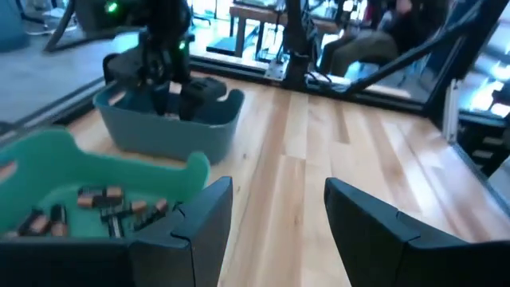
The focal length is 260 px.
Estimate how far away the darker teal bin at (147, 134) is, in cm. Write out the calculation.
True size ≈ 17.9 cm
Edge pixels: (105, 123), (235, 127)
Size in pixels = sqrt((235 - 105)^2 + (127 - 123)^2) = 130 px
Distance = focal length * true size / size in pixels = 260 * 17.9 / 130 = 35.8 cm
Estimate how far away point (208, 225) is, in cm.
7.1
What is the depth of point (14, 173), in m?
0.265
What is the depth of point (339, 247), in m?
0.092
